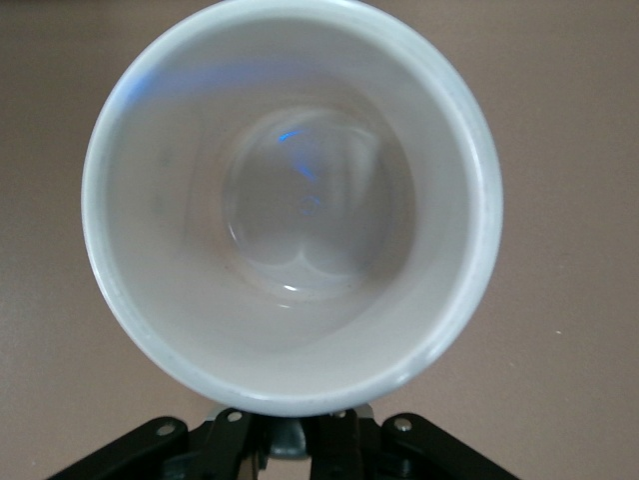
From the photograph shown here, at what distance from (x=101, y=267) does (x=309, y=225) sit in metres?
0.100

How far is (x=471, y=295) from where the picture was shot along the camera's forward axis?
89 millimetres

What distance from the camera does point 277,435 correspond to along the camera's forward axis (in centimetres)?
11.5

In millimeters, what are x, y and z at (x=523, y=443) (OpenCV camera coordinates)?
(97, 97, 184)

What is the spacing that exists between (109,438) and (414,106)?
0.206 meters

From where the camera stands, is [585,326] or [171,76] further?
[585,326]

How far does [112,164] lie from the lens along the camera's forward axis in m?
0.087

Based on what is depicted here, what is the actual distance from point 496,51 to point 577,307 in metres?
0.120

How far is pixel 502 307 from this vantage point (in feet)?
0.580

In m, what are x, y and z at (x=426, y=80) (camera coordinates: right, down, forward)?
(0.024, -0.037, 0.089)

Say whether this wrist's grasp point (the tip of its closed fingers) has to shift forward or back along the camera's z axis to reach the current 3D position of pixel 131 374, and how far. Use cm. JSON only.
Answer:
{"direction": "forward", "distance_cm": 2.2}

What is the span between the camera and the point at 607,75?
0.538 ft

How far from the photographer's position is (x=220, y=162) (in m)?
0.168

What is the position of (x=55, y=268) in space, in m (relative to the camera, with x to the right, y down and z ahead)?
(-0.126, 0.013, 0.181)

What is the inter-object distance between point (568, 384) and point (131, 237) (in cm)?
19.6

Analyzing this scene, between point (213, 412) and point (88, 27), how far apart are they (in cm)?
17.1

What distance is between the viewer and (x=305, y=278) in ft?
0.574

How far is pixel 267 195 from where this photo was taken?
0.174 m

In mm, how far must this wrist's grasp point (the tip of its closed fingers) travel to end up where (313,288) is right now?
41

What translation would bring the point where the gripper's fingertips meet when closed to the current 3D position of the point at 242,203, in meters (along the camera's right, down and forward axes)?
(-0.025, -0.077, 0.011)

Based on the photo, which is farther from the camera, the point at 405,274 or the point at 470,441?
the point at 470,441

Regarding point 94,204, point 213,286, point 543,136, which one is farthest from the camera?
point 543,136

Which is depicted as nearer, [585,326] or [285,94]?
[285,94]

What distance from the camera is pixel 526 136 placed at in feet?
0.551

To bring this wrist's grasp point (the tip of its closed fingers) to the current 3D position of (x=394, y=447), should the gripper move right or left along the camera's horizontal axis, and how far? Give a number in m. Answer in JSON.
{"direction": "right", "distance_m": 0.031}

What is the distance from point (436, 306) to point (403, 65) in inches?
2.29

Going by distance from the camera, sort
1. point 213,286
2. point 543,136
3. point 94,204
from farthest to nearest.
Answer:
point 543,136 > point 213,286 > point 94,204
